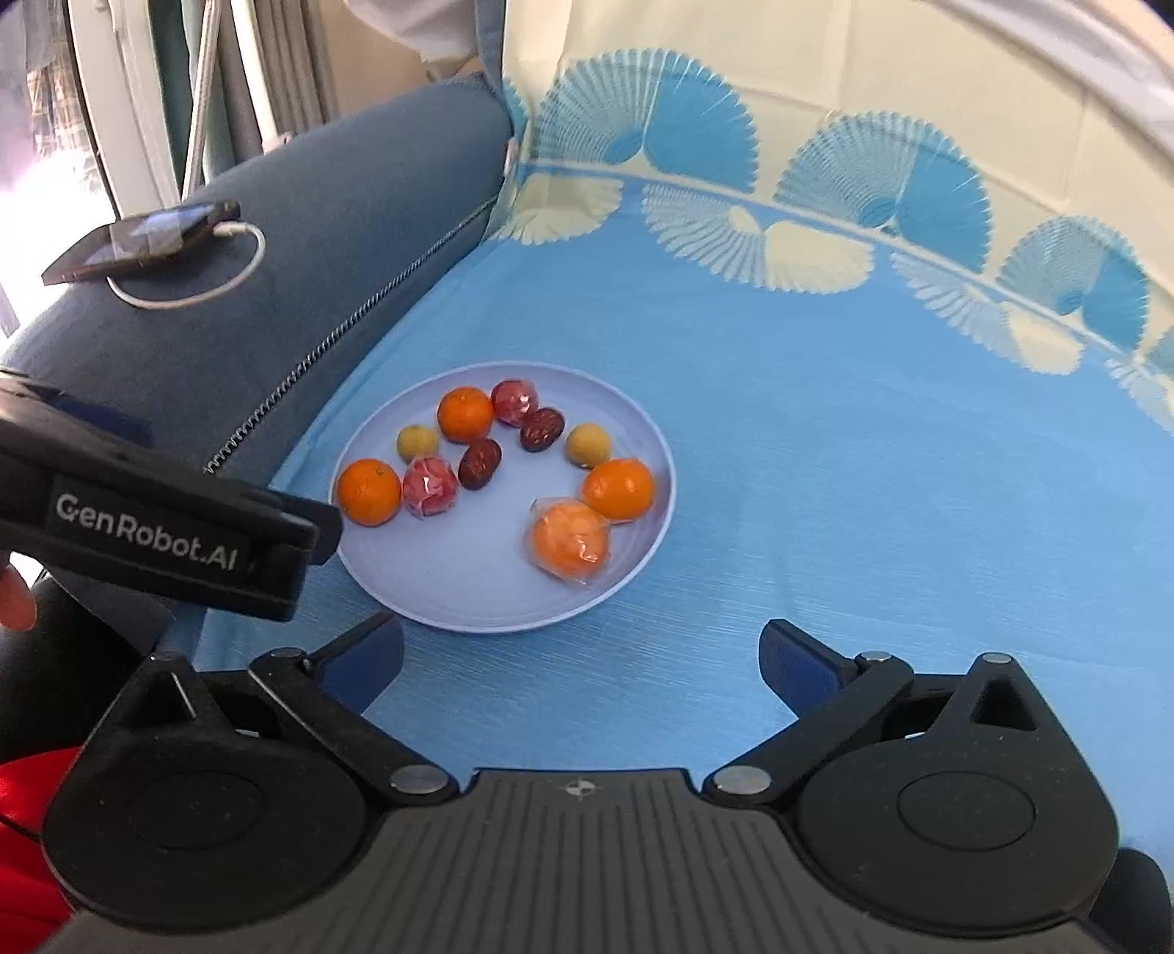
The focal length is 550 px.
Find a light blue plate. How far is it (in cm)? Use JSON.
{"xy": [458, 571], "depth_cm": 29.3}
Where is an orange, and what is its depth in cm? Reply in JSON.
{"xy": [368, 492], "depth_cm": 29.2}
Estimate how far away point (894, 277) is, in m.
0.514
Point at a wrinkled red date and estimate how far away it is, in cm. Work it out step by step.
Position in the image: (483, 455)
Edges: (464, 487), (493, 440)
Size in pixels = √((493 − 464)² + (487 − 440)²) = 55 px
Actual size ≈ 3.4 cm
Depth = focal length × actual size ÷ size in pixels = 550 × 3.4 ÷ 55 = 34.0 cm
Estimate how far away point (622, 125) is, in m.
0.535
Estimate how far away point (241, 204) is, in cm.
30.0
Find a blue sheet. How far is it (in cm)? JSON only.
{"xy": [915, 494], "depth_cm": 33.2}
